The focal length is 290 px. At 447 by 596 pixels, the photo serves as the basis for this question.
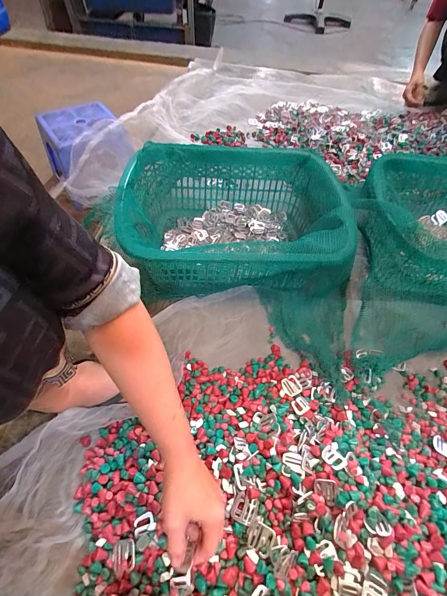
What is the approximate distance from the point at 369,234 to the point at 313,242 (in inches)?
9.53

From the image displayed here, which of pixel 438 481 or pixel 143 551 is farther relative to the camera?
pixel 438 481

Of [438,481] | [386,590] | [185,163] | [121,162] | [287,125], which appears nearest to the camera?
[386,590]

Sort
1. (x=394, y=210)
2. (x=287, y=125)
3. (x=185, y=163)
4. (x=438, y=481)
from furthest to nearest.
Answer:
(x=287, y=125)
(x=185, y=163)
(x=394, y=210)
(x=438, y=481)

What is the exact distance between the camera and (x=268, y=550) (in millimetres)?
380

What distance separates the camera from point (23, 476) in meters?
0.397

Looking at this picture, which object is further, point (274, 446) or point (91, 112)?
point (91, 112)

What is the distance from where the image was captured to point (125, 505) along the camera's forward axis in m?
0.413

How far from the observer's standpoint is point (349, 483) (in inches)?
16.40

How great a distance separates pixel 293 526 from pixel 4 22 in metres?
2.998

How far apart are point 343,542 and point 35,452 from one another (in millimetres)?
430

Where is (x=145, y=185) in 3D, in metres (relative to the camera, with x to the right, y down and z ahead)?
(-0.186, -0.268, 0.700)

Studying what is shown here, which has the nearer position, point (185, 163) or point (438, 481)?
point (438, 481)

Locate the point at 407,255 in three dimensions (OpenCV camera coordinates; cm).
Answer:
(35.7, -8.2, 57.3)

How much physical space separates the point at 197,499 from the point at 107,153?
3.048ft

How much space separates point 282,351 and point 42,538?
0.470 meters

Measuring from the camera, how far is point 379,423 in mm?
499

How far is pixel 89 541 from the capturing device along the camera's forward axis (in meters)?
0.400

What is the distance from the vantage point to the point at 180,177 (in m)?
0.734

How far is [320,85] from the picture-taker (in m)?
1.305

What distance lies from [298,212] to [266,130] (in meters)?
0.506

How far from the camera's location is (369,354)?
58.2cm

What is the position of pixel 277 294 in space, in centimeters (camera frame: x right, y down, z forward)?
(11.9, -0.8, 64.8)
